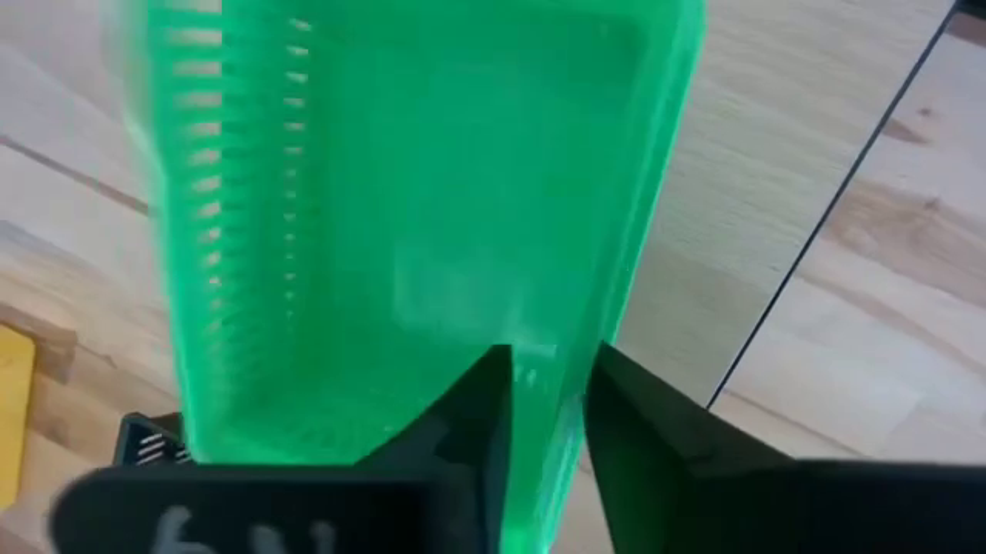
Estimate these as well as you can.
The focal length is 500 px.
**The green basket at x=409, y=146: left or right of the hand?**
left

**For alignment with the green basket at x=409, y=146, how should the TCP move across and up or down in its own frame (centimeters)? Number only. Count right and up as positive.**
(-4.1, 3.8)

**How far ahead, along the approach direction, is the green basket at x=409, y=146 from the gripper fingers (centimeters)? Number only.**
7.7

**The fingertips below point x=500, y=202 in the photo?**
yes

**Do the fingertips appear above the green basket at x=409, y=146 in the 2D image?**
no

